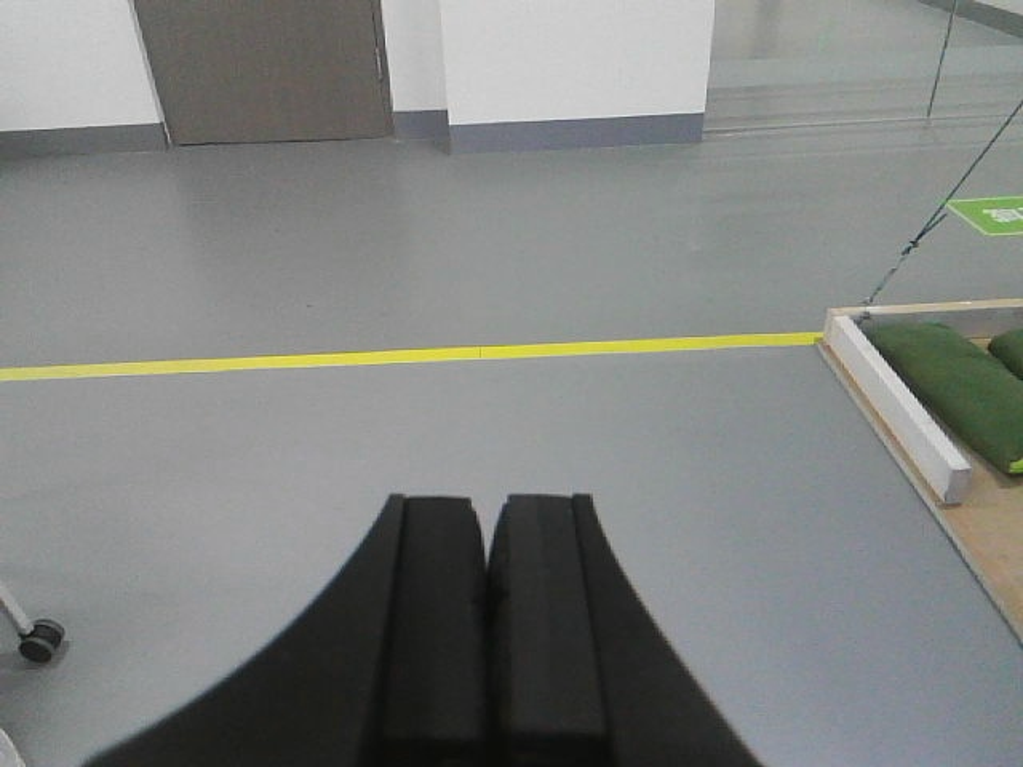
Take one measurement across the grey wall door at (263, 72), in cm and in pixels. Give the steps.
Physical size ≈ 92.7 cm
Opposite edges: (151, 72), (387, 72)
Size in the image = 387 - 151 = 236 px
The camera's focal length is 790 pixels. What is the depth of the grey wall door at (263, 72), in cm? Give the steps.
Depth = focal length · physical size / size in the image = 790 · 92.7 / 236 = 310.3 cm
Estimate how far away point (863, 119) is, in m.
3.042
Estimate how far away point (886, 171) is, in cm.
262.7
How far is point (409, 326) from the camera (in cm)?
193.9
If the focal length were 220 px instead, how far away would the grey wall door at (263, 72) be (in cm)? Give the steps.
Depth = focal length · physical size / size in the image = 220 · 92.7 / 236 = 86.4 cm
